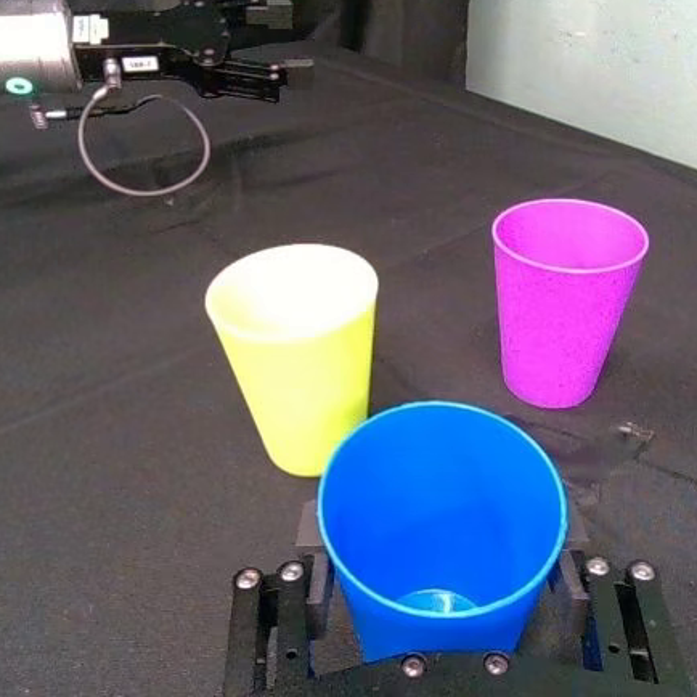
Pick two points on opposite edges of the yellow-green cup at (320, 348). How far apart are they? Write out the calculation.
True size: about 5.4 cm
Edge pixels: (239, 383), (373, 326)
Apparent size = sqrt((373 - 239)^2 + (383 - 326)^2) = 146 px
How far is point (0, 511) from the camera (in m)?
0.259
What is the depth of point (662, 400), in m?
0.297
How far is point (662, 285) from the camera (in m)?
0.374
